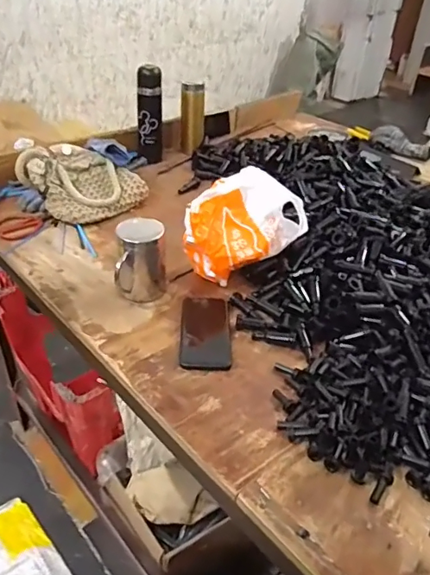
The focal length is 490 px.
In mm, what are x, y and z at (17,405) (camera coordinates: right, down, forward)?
(-557, 330, 1335)

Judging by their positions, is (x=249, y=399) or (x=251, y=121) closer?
(x=249, y=399)

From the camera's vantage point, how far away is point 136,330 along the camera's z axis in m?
0.74

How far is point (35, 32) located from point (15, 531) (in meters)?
2.17

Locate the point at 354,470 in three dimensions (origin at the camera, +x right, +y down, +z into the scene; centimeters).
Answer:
(15.8, 21.0, 56.7)

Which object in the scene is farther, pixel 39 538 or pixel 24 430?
pixel 24 430

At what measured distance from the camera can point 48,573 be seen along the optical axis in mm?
1110

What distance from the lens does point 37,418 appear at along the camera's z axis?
1349 mm

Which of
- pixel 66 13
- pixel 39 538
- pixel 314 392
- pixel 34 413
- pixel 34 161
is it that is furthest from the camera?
pixel 66 13

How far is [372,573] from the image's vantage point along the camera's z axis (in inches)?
18.81

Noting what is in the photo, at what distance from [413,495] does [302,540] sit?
0.462 ft

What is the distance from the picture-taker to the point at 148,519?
1.01m

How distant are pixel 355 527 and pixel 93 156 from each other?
2.938 feet

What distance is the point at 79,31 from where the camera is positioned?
2.38 meters

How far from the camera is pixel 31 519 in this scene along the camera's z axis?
3.889 ft

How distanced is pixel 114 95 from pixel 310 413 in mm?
2501

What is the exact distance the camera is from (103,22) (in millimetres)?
2432

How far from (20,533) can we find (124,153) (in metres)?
0.94

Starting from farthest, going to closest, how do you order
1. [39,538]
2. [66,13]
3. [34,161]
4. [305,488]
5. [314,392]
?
[66,13] > [39,538] > [34,161] > [314,392] > [305,488]

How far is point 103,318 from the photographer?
0.77m

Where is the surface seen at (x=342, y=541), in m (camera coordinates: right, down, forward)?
(0.129, 0.260, 0.503)

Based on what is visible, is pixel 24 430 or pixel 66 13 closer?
pixel 24 430

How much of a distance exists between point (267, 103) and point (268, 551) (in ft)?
4.15
